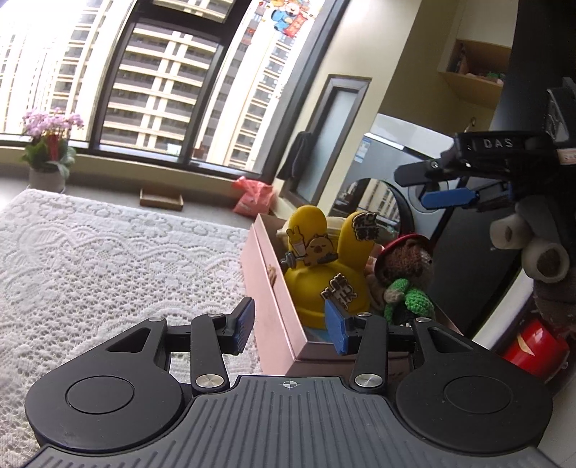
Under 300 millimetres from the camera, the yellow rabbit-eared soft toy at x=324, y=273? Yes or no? Yes
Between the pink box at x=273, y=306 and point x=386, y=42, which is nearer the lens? pink box at x=273, y=306
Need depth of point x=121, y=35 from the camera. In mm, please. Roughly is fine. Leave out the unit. 1066
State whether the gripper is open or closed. It is open.
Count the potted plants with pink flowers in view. There is one potted plant with pink flowers.
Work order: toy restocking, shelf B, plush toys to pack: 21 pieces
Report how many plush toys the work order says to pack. 21 pieces
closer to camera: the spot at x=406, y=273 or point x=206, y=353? point x=206, y=353
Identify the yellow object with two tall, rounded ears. It is a yellow soft toy.
